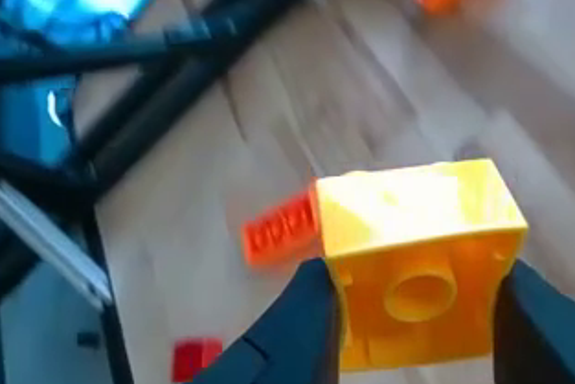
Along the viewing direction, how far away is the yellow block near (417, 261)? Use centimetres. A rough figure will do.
About 10 centimetres.
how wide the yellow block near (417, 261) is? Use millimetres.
About 31 millimetres.
